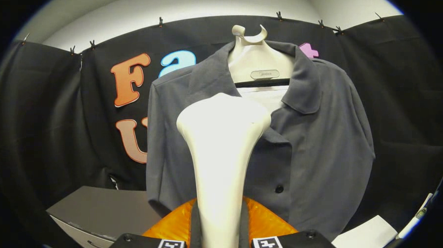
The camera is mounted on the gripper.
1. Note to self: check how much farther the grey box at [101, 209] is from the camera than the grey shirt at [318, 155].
By about 11.6 cm.
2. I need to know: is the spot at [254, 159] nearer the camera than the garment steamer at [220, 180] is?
Nope
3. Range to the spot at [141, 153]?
Roughly 91.8 cm from the viewpoint.
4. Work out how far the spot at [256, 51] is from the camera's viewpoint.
25.6 cm from the camera.
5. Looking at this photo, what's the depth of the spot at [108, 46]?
I'd say 76.5 cm.
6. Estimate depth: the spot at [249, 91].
24.4 cm, roughly.
